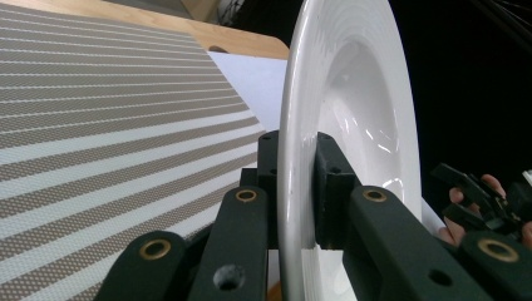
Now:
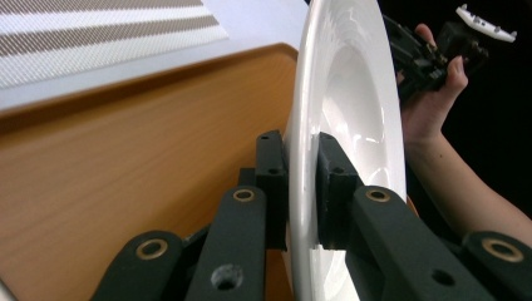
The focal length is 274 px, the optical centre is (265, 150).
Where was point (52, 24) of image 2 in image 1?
hidden
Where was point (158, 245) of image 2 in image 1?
on the gripper
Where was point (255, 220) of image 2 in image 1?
on the gripper
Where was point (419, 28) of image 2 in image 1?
[486, 176]
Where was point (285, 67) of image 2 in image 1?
hidden
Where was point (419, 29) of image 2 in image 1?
[486, 178]
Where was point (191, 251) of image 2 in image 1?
on the gripper
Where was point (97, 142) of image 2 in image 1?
out of view
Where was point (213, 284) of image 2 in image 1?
on the gripper
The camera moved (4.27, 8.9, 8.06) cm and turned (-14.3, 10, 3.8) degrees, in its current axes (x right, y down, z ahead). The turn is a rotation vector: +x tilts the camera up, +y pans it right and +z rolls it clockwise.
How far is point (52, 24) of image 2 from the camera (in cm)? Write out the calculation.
Same point in image 1: hidden, so can't triangulate
Depth ~ 14.5 cm
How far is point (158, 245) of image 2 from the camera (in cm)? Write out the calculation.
Same point in image 1: it moves with the camera, so can't triangulate
Depth ~ 6.2 cm
